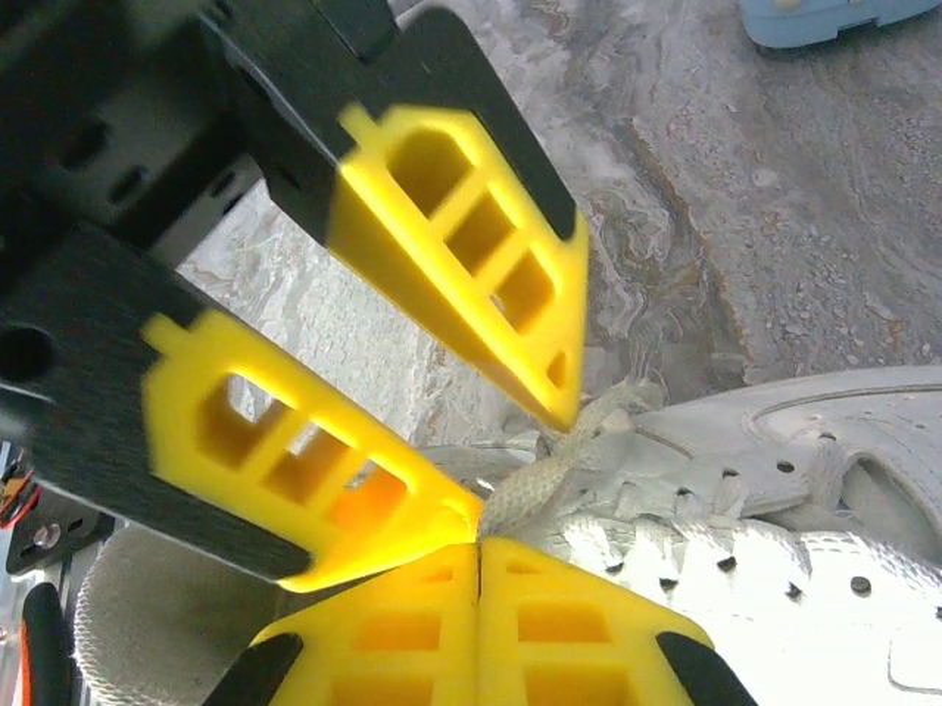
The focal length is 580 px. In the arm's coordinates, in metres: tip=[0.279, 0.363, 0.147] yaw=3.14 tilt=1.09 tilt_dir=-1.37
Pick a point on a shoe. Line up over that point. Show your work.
Shoe: pixel (824, 486)
Going straight down, the gripper lands at: (619, 663)
Offset right in the image ≈ 0.064 m
Offset up in the image ≈ 0.025 m
Image right, in the arm's axes = (cos(yaw), sin(yaw)) = (cos(3.14), sin(3.14)) = (-1.000, 0.002)
Image up, in the arm's axes = (-sin(yaw), cos(yaw)) = (-0.002, -1.000)
Move = offset right × image right + offset up × image up = 0.064 × (-1.000, 0.002) + 0.025 × (-0.002, -1.000) = (-0.064, -0.025) m
Target = tip + move = (0.279, 0.363) + (-0.064, -0.025) = (0.215, 0.338) m
Distance to move = √((-0.064)² + (-0.025)²) = 0.069 m
Lined up before moving (within 0.02 m)? 0.069 ≥ 0.02, so no
